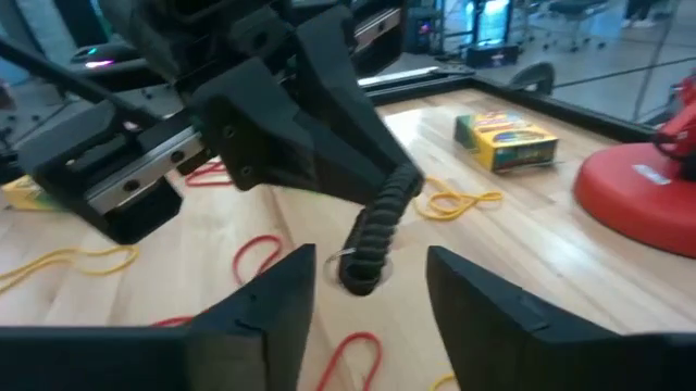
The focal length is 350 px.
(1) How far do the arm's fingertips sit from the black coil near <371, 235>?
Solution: about 1.3 centimetres
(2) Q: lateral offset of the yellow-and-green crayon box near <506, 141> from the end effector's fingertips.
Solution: 15.6 centimetres to the right
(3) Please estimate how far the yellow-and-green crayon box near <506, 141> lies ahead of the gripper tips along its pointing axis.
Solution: about 26.5 centimetres
